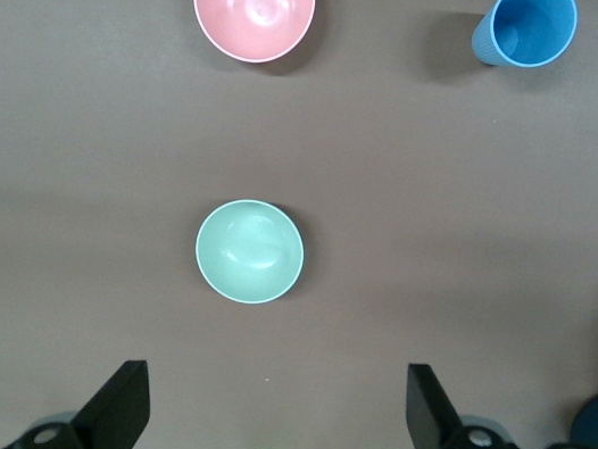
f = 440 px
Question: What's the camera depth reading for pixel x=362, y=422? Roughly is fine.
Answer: Approx. 0.66 meters

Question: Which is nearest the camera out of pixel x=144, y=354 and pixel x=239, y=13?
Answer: Pixel x=239, y=13

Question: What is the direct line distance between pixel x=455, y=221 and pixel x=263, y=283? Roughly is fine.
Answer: Approx. 0.27 meters

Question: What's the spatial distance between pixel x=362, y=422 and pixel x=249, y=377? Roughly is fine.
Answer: Approx. 0.18 meters

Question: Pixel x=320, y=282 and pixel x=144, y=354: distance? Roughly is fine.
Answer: Approx. 0.28 meters

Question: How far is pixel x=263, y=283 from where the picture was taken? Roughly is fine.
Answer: Approx. 0.59 meters

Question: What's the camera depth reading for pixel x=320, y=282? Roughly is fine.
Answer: Approx. 0.61 meters

